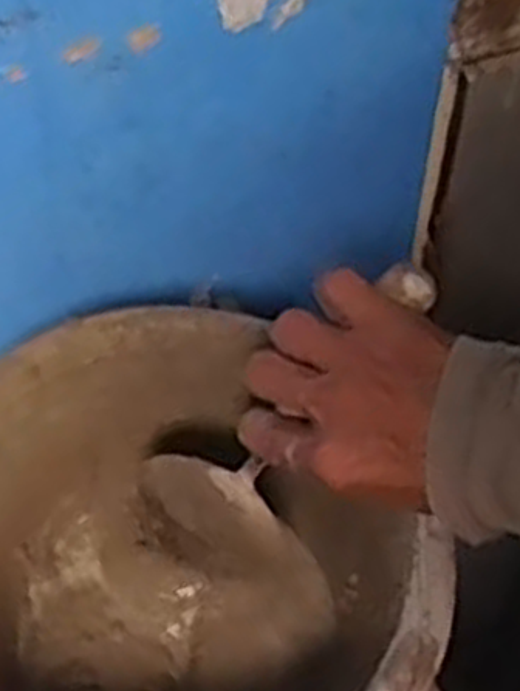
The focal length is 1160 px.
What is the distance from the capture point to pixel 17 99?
1.796 ft

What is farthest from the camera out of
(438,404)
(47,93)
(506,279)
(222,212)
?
(506,279)

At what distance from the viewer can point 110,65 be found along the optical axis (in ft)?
1.830

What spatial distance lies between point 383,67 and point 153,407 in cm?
22.0

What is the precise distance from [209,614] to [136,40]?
29.6 cm

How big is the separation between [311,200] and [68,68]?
189 millimetres

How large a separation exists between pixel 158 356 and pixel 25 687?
0.180 m

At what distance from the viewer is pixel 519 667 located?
216.2 centimetres

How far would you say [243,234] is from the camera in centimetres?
67.9

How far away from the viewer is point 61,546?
64.4 centimetres

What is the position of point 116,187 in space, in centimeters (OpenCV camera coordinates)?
(-7.6, -8.4, 61.5)

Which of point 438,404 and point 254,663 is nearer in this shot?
point 438,404

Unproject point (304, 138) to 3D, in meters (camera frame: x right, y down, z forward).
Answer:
(0.024, -0.114, 0.646)

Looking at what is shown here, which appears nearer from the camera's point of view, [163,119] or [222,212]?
[163,119]

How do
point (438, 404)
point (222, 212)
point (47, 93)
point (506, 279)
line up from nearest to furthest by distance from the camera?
point (438, 404) < point (47, 93) < point (222, 212) < point (506, 279)

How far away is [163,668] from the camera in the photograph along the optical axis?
0.601m

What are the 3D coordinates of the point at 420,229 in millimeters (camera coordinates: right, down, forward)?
(104, -75, 762)

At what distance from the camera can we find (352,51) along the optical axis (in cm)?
61.5

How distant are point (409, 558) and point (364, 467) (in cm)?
8.3

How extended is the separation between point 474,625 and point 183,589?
1666mm

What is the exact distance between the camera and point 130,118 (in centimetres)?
58.7

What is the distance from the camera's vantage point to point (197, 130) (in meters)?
0.612

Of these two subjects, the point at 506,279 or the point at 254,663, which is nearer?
the point at 254,663
